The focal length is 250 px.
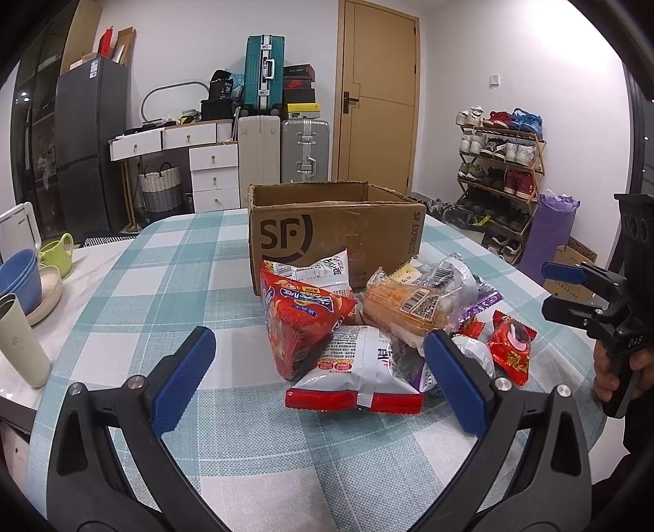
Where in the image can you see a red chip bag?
[303,319]

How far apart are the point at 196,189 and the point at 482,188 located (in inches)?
99.50

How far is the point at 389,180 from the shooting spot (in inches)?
123.59

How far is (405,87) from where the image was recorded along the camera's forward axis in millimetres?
2601

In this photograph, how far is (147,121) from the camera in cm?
182.0

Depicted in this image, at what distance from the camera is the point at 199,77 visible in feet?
6.004

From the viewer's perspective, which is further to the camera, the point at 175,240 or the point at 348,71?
the point at 348,71

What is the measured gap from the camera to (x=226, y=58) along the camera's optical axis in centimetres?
182.7

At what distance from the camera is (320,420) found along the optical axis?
18.6 cm

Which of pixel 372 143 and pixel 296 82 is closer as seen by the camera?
pixel 296 82

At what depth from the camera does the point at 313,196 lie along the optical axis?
445 millimetres

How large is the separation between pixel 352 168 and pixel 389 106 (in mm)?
973

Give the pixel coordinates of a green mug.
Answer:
(57,254)

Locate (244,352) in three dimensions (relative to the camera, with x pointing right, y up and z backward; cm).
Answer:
(-8.3, -10.4, -25.3)

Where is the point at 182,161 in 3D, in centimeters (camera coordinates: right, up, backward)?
(-129.5, 90.8, -199.1)

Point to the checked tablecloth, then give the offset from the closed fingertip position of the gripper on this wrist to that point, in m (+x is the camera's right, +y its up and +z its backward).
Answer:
[172, 287], offset (-0.237, -0.012, -0.222)

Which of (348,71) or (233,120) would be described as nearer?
(233,120)

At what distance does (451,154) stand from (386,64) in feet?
4.644

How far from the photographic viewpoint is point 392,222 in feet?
1.018

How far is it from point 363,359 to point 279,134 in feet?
6.948
